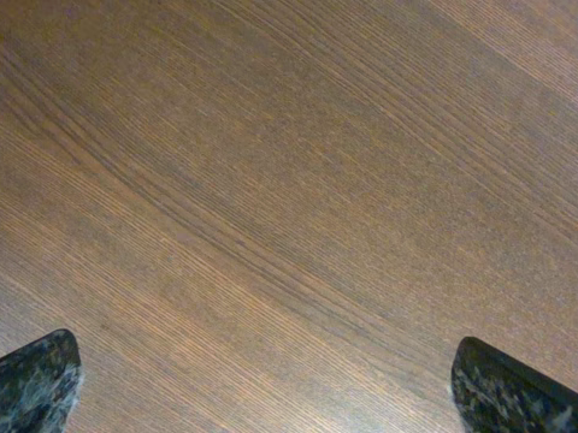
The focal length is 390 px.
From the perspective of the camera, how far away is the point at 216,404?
294mm

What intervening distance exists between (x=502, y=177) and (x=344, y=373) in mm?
206

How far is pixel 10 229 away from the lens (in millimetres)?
289

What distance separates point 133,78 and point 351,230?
0.696 ft

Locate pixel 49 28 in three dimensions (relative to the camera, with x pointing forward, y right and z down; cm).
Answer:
(30.3, -19.2, -15.1)

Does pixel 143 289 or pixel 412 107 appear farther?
pixel 412 107

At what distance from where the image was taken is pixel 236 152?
310 millimetres

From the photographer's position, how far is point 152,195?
0.988 feet

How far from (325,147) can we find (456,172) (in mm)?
111

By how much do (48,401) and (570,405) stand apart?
0.10m

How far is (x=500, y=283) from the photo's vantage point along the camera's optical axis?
32.2 centimetres

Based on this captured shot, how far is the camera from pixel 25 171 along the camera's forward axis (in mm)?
293

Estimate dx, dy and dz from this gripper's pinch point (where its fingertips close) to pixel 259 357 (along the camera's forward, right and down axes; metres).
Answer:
(0.205, -0.018, 0.075)

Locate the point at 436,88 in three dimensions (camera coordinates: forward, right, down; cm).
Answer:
(33.0, 12.3, -10.7)

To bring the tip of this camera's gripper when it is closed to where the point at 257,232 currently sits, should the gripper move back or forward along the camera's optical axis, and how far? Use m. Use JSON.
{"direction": "forward", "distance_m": 0.212}

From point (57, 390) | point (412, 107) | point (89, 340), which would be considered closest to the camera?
point (57, 390)

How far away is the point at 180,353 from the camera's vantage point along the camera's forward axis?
11.58 inches

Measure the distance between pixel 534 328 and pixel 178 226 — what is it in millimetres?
297

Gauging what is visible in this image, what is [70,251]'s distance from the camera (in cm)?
29.2

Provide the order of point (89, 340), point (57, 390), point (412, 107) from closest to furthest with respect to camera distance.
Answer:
point (57, 390), point (89, 340), point (412, 107)

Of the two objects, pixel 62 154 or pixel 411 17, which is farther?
pixel 411 17

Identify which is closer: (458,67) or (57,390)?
(57,390)

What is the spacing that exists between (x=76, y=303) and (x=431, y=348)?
10.95 inches

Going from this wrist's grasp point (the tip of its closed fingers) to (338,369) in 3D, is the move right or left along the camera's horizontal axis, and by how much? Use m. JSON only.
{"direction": "right", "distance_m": 0.043}

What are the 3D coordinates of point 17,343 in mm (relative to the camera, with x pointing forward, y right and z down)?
(283, -204, 95)

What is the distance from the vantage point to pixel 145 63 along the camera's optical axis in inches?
12.15

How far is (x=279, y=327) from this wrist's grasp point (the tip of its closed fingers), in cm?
21.4
